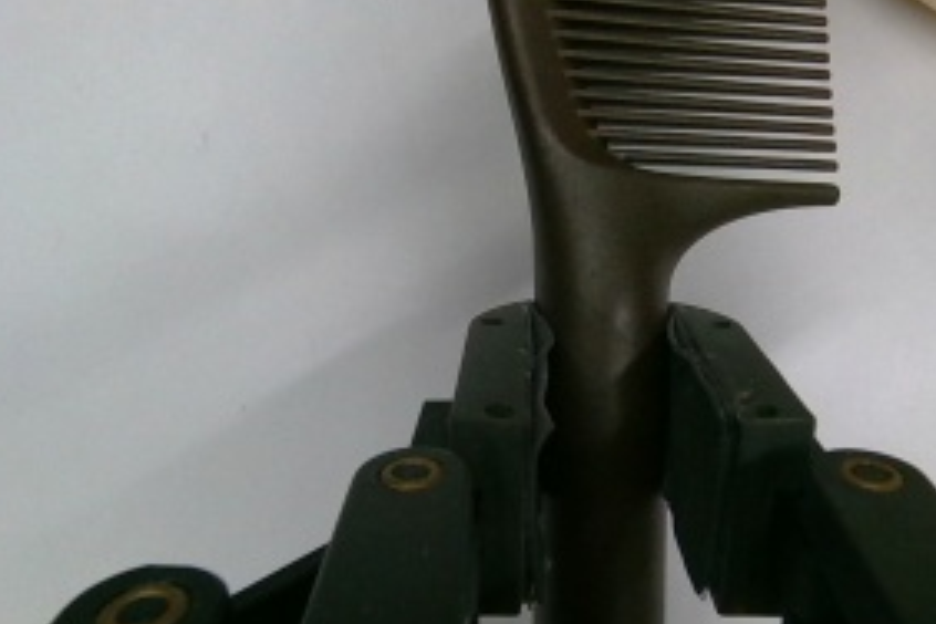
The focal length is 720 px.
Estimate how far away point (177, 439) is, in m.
0.133
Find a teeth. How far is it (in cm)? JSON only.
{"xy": [695, 58], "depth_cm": 10.2}
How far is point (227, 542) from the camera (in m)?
0.130
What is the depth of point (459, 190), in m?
0.146
